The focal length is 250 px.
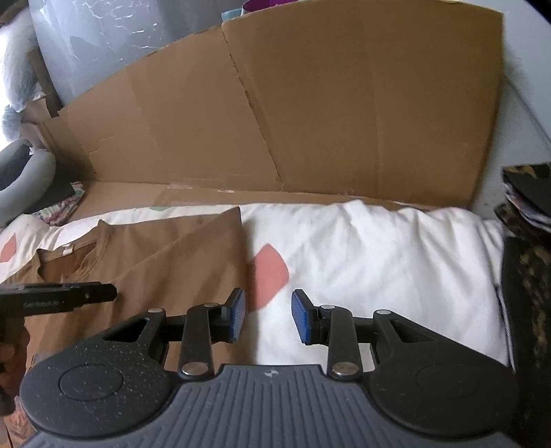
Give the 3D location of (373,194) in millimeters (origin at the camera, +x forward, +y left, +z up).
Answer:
(258, -111, 38)

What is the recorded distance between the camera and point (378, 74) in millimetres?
154

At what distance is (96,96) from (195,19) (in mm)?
219

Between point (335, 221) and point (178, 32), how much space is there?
0.342 m

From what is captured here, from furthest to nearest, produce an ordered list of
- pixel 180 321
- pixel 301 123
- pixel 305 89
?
pixel 301 123, pixel 305 89, pixel 180 321

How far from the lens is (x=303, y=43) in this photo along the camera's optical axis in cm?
15.4

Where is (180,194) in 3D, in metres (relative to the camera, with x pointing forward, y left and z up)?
(0.380, 0.139, 0.055)

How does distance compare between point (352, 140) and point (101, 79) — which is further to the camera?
point (101, 79)

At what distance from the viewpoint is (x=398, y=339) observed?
0.064 meters

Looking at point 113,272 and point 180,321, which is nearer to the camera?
point 180,321

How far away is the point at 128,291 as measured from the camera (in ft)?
0.770

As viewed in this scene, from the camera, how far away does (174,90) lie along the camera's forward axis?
26.3cm

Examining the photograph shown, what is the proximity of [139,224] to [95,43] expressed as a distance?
35.2 centimetres

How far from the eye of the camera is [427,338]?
6.3 centimetres

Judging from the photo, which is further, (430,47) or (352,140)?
(352,140)

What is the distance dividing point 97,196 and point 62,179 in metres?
0.146

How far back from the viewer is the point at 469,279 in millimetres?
154

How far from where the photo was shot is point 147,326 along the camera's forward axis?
72 millimetres

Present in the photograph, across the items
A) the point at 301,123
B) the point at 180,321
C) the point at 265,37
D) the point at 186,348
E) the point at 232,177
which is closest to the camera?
the point at 186,348

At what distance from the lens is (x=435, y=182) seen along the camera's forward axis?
208mm

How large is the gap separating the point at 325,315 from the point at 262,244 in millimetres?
154

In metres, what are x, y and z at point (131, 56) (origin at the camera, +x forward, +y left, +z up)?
(0.293, 0.223, 0.277)

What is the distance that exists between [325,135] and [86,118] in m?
0.468
